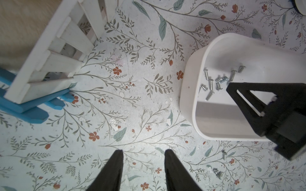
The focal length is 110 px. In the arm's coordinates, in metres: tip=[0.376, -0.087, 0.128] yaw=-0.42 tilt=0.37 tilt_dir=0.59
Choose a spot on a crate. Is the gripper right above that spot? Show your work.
Crate: pixel (54, 54)
Where the gripper would land: (133, 111)
Gap right in the picture ≈ -0.077 m
Gap up in the picture ≈ 0.085 m
Picture right, in the arm's axes = (cos(yaw), sin(yaw)) = (cos(-0.42), sin(-0.42)) = (0.913, -0.408)
Picture up, in the arm's axes = (-sin(yaw), cos(yaw)) = (0.408, 0.913)
Move = gap right * picture right + gap up * picture up = -0.077 * (0.913, -0.408) + 0.085 * (0.408, 0.913) = (-0.036, 0.109) m
Goal = tip + move = (0.376, -0.087) + (-0.036, 0.109) = (0.340, 0.022) m
Length of the move = sqrt((-0.036)^2 + 0.109^2) = 0.115 m
Lined up (within 0.02 m)? 0.115 >= 0.02, so no
